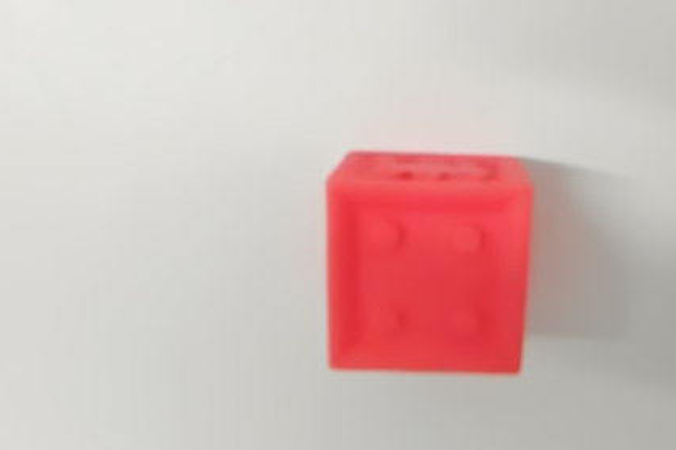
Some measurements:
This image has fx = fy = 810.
To grasp the red Infantino cube, the gripper must open about 0.053 m.
The distance from the camera to the red Infantino cube is 0.212 m.
